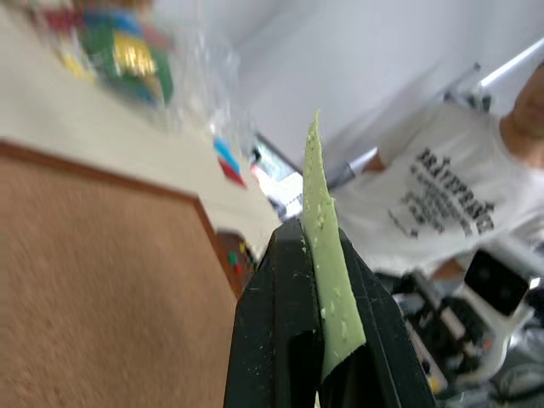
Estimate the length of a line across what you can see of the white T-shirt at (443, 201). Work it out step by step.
True size ≈ 37.8 cm
Edges: (406, 120), (466, 251)
Size in the image = √((466 - 406)² + (251 - 120)²) = 144 px
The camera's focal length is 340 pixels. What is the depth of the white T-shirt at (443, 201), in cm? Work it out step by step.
Depth = focal length · true size / size in the image = 340 · 37.8 / 144 = 89.2 cm
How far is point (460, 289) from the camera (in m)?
0.251
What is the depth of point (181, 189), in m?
0.427
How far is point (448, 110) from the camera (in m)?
0.880
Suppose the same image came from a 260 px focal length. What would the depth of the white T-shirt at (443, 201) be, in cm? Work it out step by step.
Depth = focal length · true size / size in the image = 260 · 37.8 / 144 = 68.2 cm
